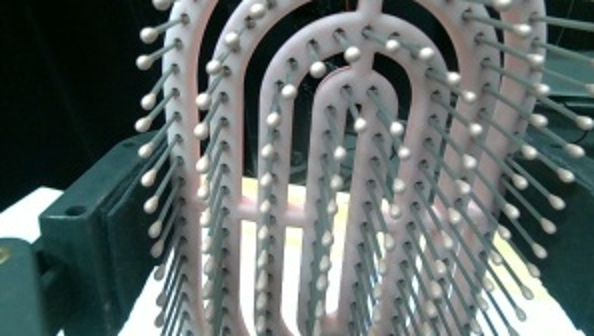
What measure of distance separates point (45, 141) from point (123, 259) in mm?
1262

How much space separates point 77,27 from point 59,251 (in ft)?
4.343

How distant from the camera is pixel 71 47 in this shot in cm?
118.7

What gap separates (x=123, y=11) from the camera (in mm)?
1179

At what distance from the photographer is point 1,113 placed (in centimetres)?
105.2

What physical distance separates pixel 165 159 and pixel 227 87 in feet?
0.063

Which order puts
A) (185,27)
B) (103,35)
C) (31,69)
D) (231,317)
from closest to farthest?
(185,27), (231,317), (31,69), (103,35)

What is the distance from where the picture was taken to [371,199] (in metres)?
0.099

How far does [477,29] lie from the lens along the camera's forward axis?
8.4cm

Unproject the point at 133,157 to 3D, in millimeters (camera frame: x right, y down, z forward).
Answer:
(-32, -2, 86)

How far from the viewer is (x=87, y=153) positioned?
1.275 m

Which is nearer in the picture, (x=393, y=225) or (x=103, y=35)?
(x=393, y=225)

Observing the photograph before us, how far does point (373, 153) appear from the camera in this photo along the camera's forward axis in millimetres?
94

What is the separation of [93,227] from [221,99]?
0.035 meters

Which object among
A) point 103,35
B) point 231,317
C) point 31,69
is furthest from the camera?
point 103,35

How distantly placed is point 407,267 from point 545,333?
0.193 m

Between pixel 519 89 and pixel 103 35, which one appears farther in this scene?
pixel 103 35

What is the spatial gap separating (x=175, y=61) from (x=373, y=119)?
42mm

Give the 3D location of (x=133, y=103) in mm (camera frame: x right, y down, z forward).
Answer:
(-497, -198, 1315)

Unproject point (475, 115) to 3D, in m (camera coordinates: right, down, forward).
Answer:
(0.037, -0.011, 0.089)

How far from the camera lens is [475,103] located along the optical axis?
88 millimetres

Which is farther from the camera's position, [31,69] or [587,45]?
[587,45]

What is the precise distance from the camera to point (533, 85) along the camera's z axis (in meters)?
0.082
